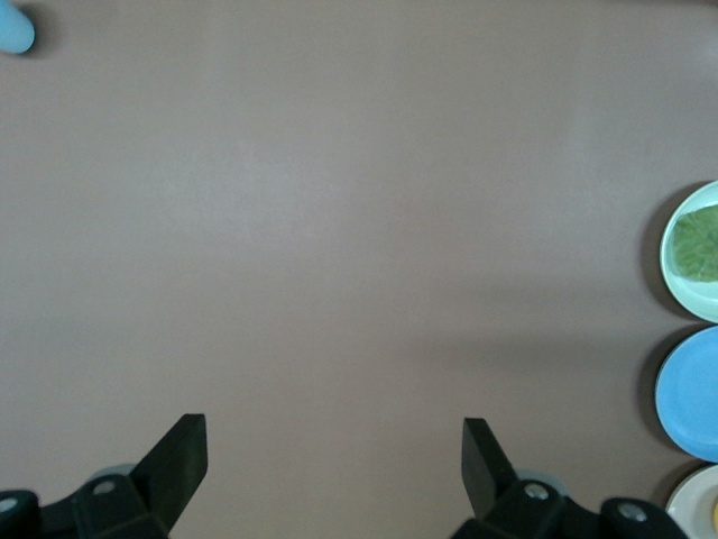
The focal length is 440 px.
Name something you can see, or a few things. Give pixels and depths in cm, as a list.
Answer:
- lettuce (700, 245): 59.8 cm

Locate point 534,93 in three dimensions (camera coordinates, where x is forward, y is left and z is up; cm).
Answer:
(60.6, -24.1, 25.3)

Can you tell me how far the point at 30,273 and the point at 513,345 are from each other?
73.5 cm

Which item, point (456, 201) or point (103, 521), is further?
point (456, 201)

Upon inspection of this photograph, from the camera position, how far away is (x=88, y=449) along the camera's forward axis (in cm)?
67.5

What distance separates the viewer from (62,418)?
2.210 feet

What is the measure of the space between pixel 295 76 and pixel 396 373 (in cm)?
45.3

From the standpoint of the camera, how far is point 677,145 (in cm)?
60.3

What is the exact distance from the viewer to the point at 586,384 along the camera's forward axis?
0.633 metres

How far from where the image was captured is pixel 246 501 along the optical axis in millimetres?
669

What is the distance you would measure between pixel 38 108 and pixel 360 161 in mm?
485

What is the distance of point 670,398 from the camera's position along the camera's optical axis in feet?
2.011

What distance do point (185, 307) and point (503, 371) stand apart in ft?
1.578

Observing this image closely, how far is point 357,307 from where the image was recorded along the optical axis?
2.097ft

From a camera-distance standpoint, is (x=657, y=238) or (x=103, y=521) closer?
(x=103, y=521)

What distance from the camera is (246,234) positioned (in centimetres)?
63.9

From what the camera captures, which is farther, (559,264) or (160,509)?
(559,264)

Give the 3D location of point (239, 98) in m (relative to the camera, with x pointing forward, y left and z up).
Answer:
(0.625, 0.178, 0.254)
